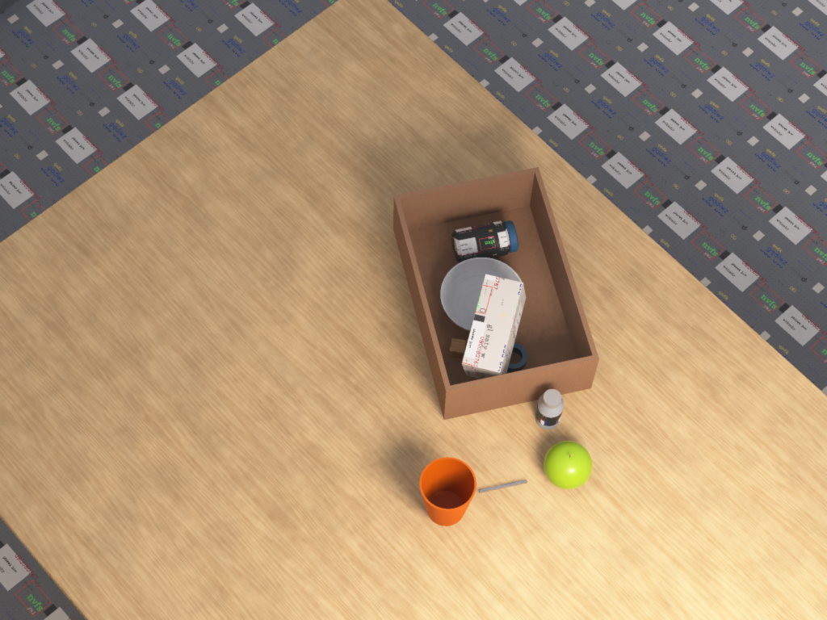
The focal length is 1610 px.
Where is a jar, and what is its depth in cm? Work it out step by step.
Location: (484, 240)
Opposite edges: (453, 247), (516, 235)
Size in pixels = √((516 - 453)² + (247 - 235)²) = 64 px
Physical size ≈ 11.3 cm
Distance = focal length × physical size / size in pixels = 1610 × 11.3 / 64 = 284.3 cm
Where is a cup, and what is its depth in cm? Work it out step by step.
Location: (447, 489)
Opposite edges: (430, 518), (460, 459)
Size in pixels = √((460 - 430)² + (518 - 459)²) = 66 px
Physical size ≈ 10.8 cm
Distance = focal length × physical size / size in pixels = 1610 × 10.8 / 66 = 263.5 cm
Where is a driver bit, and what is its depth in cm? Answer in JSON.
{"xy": [502, 486], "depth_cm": 267.9}
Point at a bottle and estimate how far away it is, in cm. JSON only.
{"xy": [549, 409], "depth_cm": 267.1}
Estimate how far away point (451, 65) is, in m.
3.06
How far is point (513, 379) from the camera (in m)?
2.65
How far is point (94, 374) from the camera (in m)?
2.77
